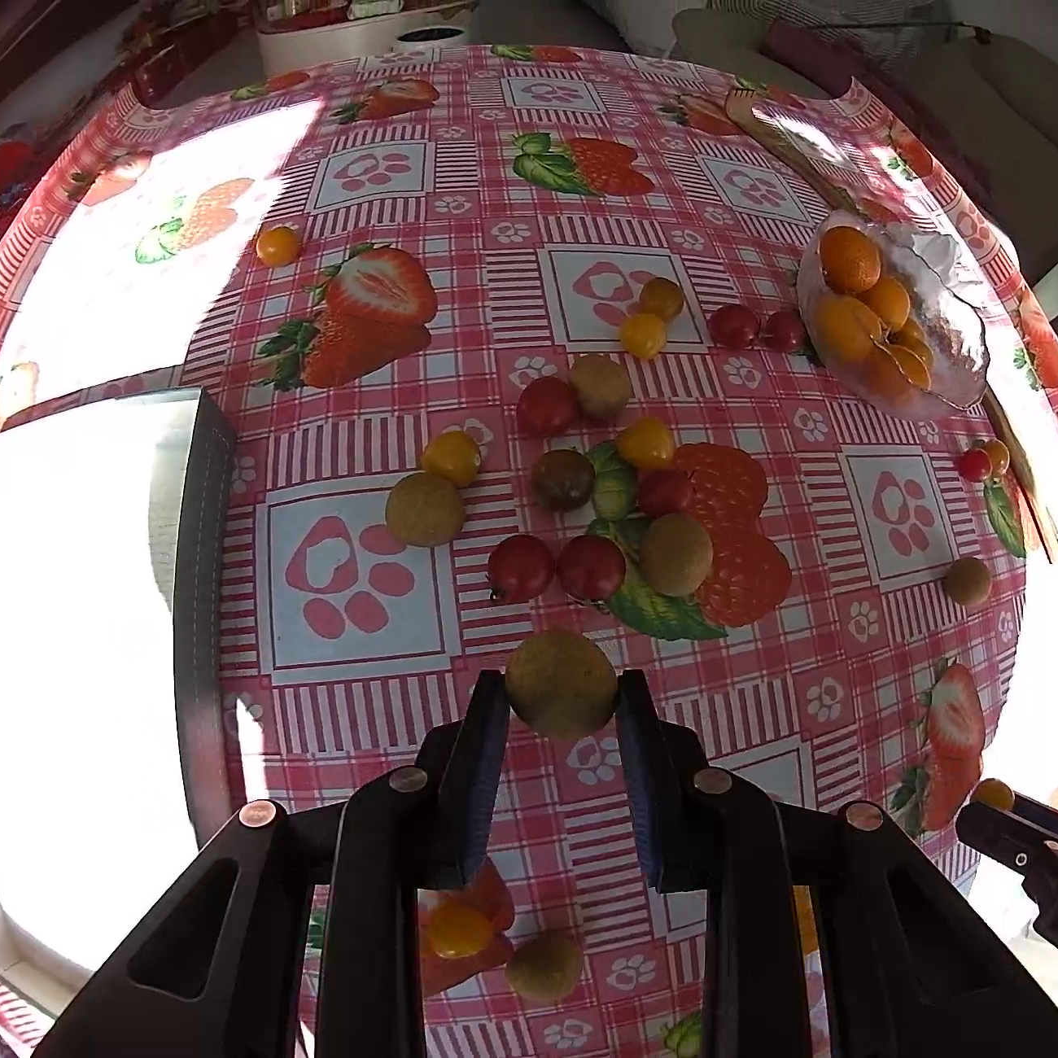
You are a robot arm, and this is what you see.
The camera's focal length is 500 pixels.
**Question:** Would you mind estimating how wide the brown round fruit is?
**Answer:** 2.5cm

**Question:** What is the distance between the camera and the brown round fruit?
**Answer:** 10.9cm

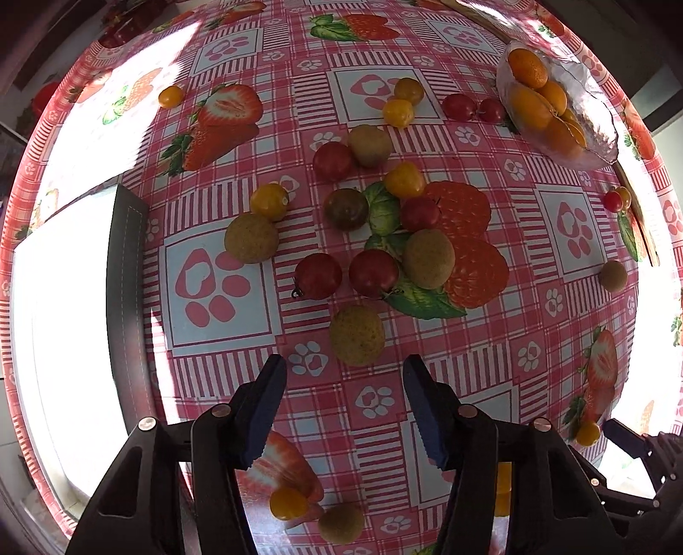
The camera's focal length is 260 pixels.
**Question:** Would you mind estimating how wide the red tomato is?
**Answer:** 2.3cm

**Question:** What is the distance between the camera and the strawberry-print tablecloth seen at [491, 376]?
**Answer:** 12.9cm

